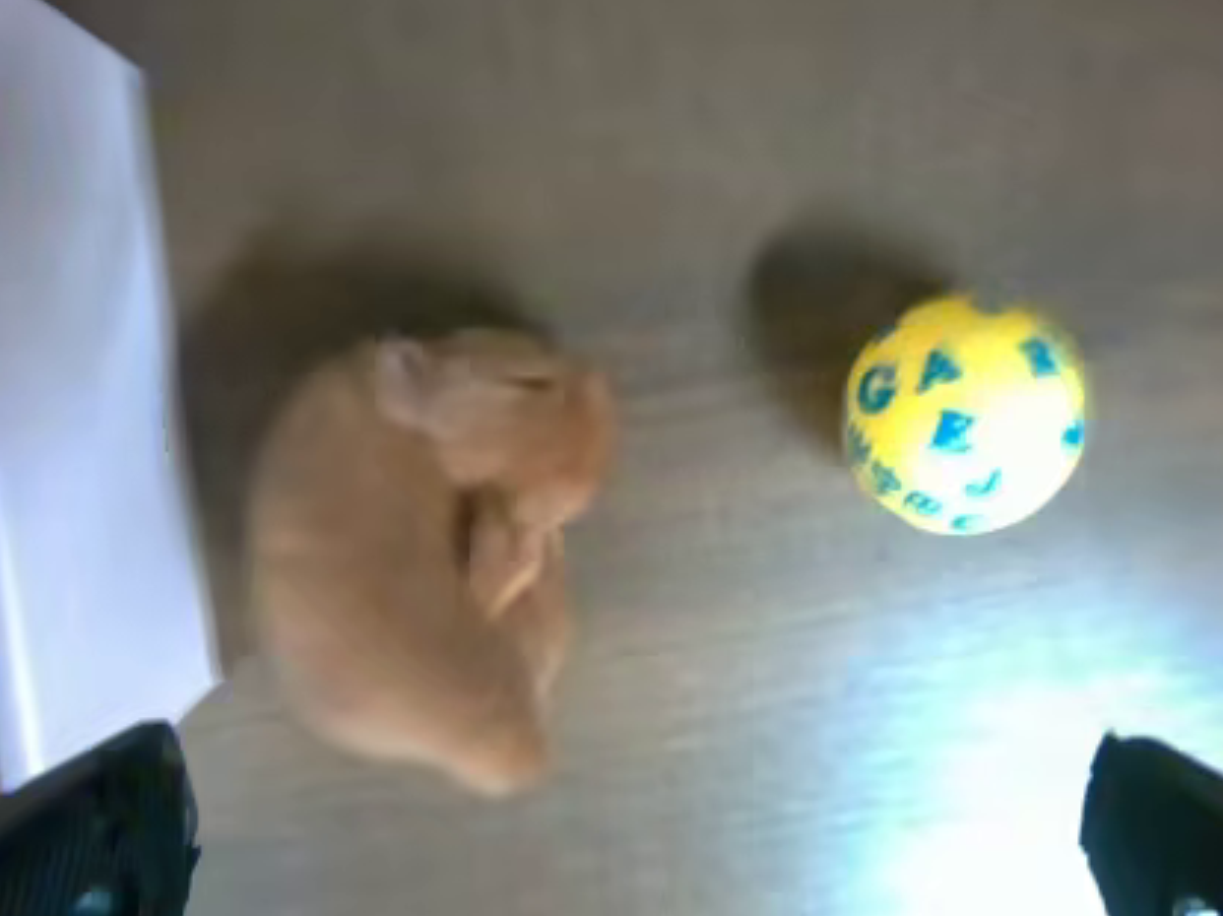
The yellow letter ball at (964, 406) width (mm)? 60 millimetres
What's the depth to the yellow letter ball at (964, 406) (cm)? 24.2 centimetres
